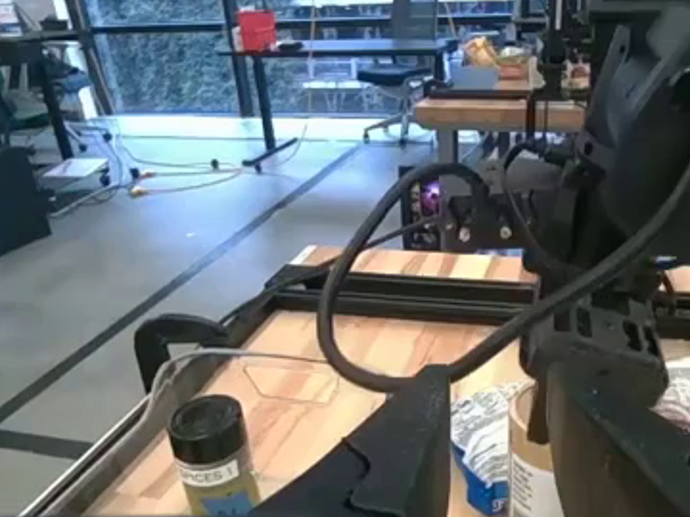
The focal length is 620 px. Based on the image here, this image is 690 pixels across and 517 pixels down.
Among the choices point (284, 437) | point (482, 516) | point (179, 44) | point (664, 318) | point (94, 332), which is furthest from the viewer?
point (179, 44)

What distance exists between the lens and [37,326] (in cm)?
275.9

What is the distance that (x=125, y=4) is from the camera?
206.53 inches

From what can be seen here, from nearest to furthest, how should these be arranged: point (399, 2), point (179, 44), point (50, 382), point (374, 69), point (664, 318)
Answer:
point (664, 318), point (50, 382), point (399, 2), point (374, 69), point (179, 44)

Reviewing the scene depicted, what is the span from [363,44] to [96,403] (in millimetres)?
3197

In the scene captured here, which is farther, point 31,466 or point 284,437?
point 31,466

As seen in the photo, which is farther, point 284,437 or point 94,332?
point 94,332

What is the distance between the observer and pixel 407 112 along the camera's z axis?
4.938 meters

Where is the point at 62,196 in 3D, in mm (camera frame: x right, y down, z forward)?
(-1759, -389, 4302)

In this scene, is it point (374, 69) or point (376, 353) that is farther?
point (374, 69)

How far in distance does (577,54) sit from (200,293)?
6.108 feet

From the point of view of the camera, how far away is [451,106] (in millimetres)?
1873

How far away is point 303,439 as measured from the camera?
0.530 meters

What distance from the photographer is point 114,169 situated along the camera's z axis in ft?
15.707

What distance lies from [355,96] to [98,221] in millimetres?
2193

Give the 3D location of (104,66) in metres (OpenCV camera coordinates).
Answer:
(-1.920, -1.568, 5.520)

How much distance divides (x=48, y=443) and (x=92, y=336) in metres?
0.674

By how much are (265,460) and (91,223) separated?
371.1 centimetres

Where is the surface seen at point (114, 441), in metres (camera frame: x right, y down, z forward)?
(-0.186, 0.152, 0.542)

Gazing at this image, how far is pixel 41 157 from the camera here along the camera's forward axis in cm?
480.6

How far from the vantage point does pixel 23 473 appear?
1891 millimetres

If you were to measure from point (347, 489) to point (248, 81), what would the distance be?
541.8 cm

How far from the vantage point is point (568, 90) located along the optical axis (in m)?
1.816
